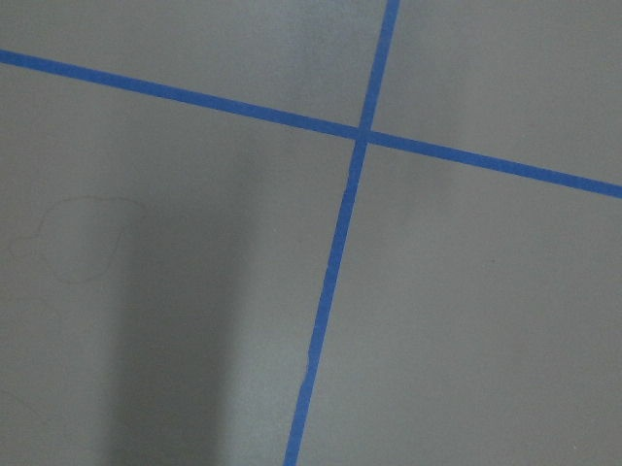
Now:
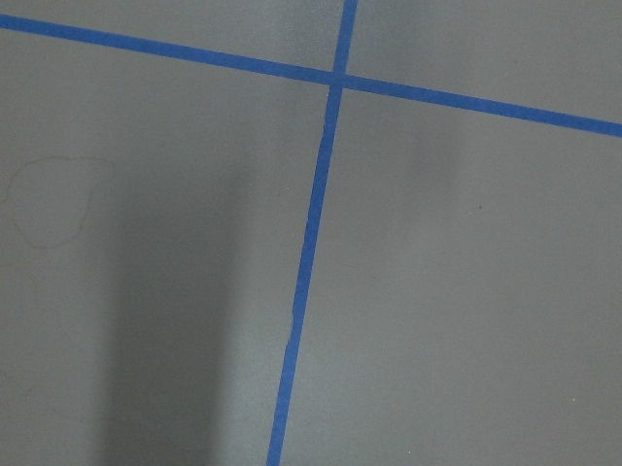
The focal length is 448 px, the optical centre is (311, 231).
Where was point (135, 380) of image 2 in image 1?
[153, 415]
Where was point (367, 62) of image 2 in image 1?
[391, 120]
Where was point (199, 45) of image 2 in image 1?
[233, 96]
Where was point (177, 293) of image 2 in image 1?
[198, 332]
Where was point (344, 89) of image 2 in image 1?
[369, 144]
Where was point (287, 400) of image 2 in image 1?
[299, 440]
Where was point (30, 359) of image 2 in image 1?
[51, 391]
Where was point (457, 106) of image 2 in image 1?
[474, 165]
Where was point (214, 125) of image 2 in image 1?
[243, 172]
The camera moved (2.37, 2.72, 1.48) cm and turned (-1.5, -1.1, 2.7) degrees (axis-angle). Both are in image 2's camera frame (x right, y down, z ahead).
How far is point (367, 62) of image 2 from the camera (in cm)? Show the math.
Match in image 1: (391, 120)
Lens distortion: small
Corrected for the turn = (391, 120) rotated by (1.5, 1.1, -2.7) degrees = (395, 103)
Disparity in y = 103 − 62 = 41 px
Pixels from centre = 103 − 231 = -128 px
Depth = (focal length × move down − pixels from centre × move ahead) ÷ disparity = (448 × 2.72 − (-128) × 1.48) ÷ 41 = (1218.56 − (-189.44)) ÷ 41 = 1408 ÷ 41 = 34.3 cm
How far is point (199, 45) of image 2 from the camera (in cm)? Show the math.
Match in image 1: (233, 96)
Lens distortion: small
Corrected for the turn = (233, 96) rotated by (1.5, 1.1, -2.7) degrees = (235, 87)
Disparity in y = 87 − 45 = 42 px
Pixels from centre = 87 − 231 = -144 px
Depth = (focal length × move down − pixels from centre × move ahead) ÷ disparity = (448 × 2.72 − (-144) × 1.48) ÷ 42 = (1218.56 − (-213.12)) ÷ 42 = 1431.68 ÷ 42 = 34.1 cm
